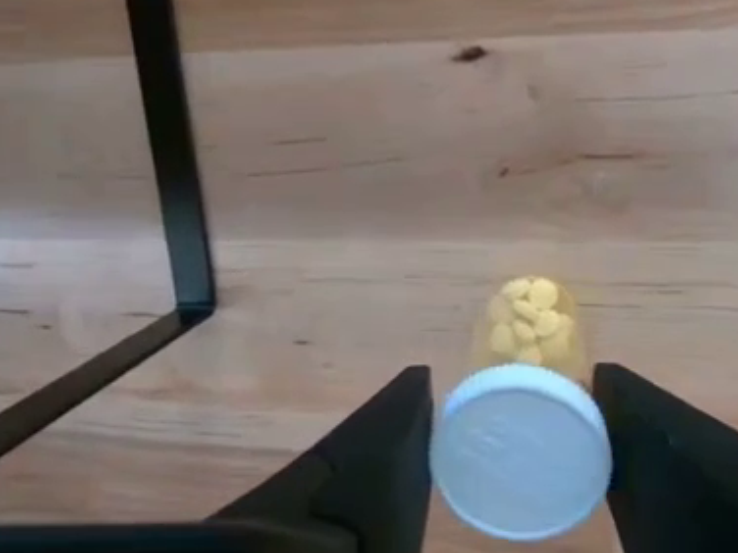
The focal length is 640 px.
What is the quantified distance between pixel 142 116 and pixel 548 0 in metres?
0.099

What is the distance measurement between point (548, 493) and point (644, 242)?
74 millimetres

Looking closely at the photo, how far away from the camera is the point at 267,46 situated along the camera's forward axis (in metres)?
0.149

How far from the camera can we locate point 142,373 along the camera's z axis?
186mm

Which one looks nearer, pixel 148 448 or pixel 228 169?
pixel 228 169

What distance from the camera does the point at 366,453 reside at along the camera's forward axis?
7.3 centimetres

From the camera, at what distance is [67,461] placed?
0.666ft

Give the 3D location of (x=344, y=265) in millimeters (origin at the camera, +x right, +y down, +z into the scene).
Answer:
(-5, -3, 159)

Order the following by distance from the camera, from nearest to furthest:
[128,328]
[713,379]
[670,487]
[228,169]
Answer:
[670,487], [713,379], [228,169], [128,328]

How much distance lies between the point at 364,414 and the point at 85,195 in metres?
0.120

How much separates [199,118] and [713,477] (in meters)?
0.136

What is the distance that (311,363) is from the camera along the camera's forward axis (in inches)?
6.66

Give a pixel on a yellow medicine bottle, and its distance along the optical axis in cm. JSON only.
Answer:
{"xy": [530, 320], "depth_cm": 11.0}

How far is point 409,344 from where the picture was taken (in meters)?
0.160

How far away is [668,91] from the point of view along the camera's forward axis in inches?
4.95

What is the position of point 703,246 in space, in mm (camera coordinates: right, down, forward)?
(74, -7, 132)

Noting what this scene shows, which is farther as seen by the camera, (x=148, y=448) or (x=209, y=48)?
(x=148, y=448)

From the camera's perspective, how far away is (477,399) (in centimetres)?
8.4
